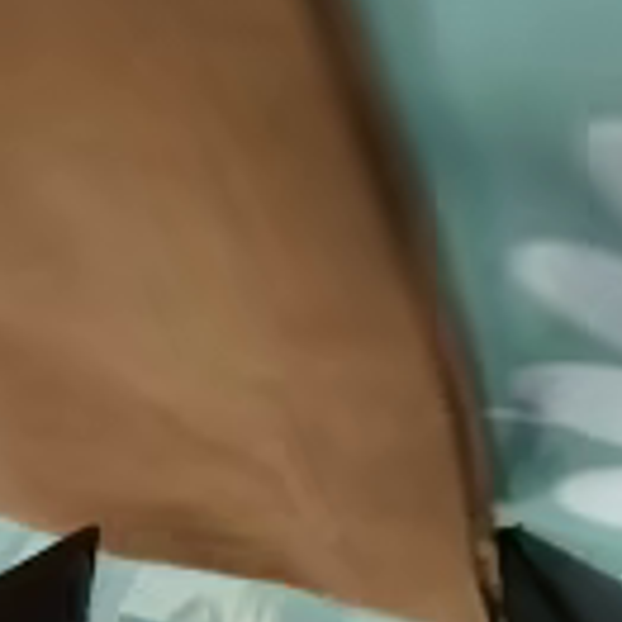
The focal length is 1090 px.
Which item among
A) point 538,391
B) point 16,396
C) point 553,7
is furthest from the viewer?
point 16,396

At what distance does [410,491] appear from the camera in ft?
0.629

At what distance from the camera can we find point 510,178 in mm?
134

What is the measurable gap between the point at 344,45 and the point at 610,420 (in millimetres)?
66

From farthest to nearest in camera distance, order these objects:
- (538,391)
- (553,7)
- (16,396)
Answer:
(16,396), (538,391), (553,7)

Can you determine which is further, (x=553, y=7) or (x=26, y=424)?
(x=26, y=424)

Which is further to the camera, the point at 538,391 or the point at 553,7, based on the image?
the point at 538,391

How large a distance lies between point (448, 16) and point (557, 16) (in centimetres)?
1.2

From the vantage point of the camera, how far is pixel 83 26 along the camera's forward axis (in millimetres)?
146

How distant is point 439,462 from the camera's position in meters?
0.183

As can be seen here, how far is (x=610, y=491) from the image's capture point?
0.549 ft

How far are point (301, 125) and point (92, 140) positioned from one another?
36 mm

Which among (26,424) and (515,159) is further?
(26,424)

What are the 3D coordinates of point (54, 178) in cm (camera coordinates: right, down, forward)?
(-4.0, -2.1, 17.0)

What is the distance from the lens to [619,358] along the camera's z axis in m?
0.147

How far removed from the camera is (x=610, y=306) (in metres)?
0.141

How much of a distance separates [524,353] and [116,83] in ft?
0.224

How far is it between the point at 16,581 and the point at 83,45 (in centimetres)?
8.0

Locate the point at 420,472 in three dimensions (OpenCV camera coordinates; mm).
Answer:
(19, 28, 187)

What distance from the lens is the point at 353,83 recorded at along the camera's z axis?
134 mm

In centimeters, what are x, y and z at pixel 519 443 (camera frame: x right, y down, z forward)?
(3.2, 2.1, 16.9)

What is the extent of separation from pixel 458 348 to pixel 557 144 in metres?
0.042

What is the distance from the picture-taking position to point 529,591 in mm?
177
